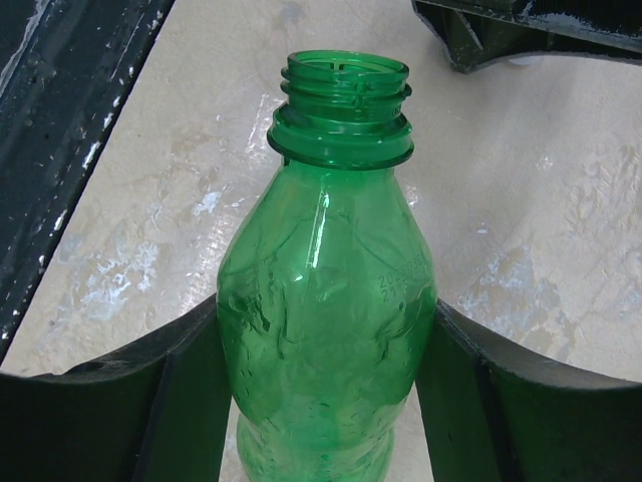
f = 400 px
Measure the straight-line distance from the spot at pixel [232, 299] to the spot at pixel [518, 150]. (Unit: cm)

My estimate is 22.5 cm.

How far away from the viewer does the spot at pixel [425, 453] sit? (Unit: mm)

The depth is 237 mm.

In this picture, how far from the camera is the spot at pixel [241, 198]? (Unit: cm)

That's 24.2 cm.

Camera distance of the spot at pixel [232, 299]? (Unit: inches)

4.0 in, roughly.

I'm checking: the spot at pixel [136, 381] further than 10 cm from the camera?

no

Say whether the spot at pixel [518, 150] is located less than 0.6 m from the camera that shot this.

yes

